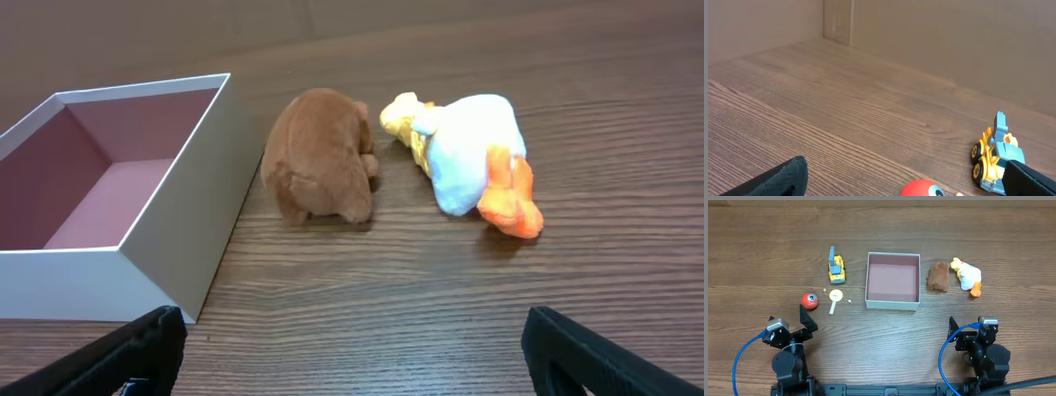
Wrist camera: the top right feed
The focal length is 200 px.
Query: To center the red ball at pixel (922, 193) on the gripper's axis, what sideways and vertical motion is required (cm)? Round it.
Result: 2 right, then 12 down
Query: How far into the scene is the red ball at pixel (922, 193), counting from the camera (cm)? Round it.
Result: 21
